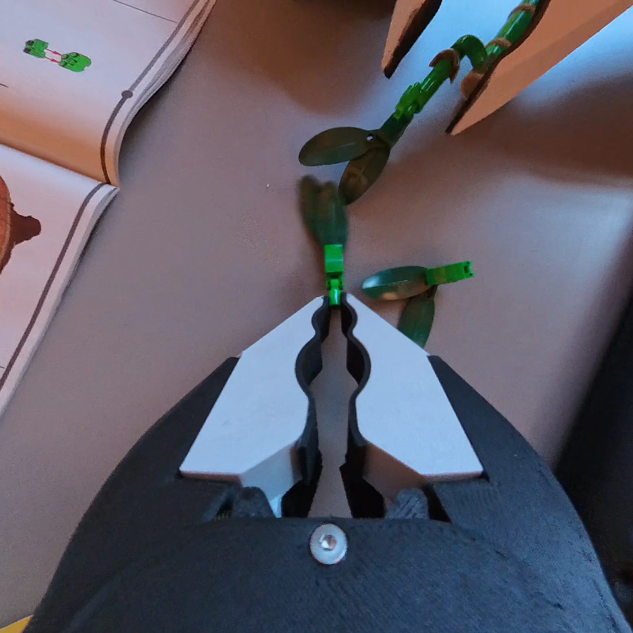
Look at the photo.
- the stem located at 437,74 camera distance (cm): 14.5
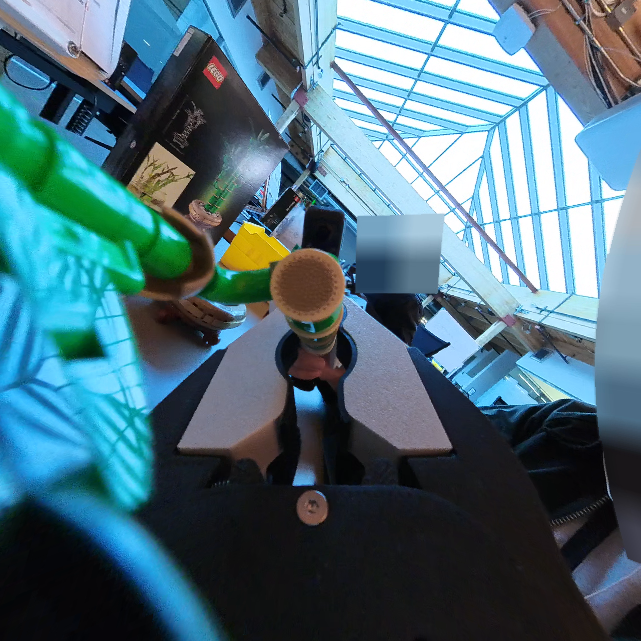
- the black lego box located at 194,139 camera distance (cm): 39.1
